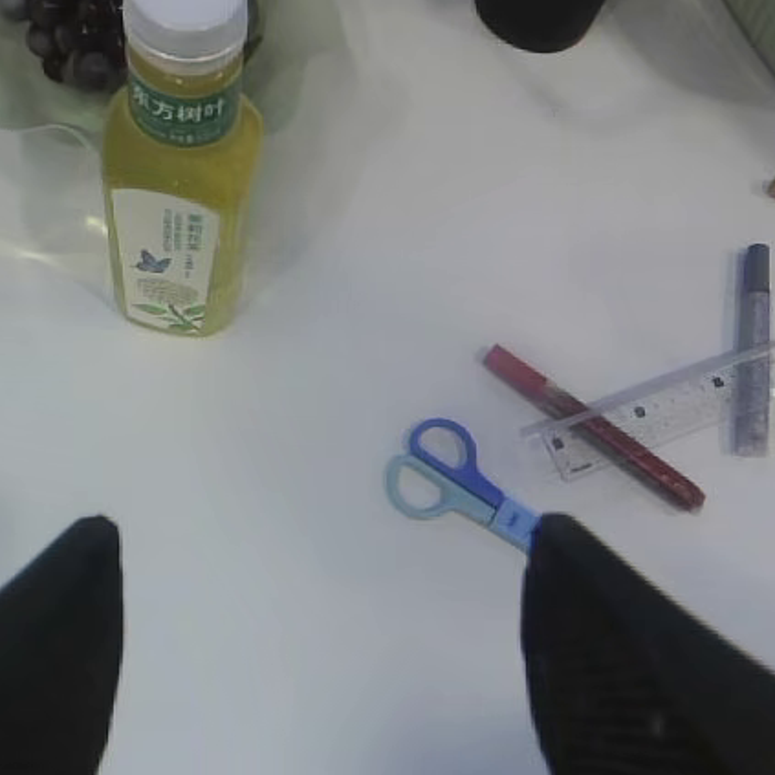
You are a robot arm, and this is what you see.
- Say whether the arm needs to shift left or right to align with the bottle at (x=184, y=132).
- left
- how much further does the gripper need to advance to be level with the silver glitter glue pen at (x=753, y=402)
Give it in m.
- approximately 0.337m
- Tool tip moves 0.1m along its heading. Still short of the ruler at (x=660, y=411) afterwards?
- yes
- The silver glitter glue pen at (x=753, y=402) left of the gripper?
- no
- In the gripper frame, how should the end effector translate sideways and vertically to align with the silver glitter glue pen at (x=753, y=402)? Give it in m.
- right 0.230m and down 0.131m
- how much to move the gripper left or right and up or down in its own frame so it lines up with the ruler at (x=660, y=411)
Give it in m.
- right 0.181m and down 0.135m
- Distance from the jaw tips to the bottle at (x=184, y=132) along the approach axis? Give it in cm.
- approximately 23.0cm
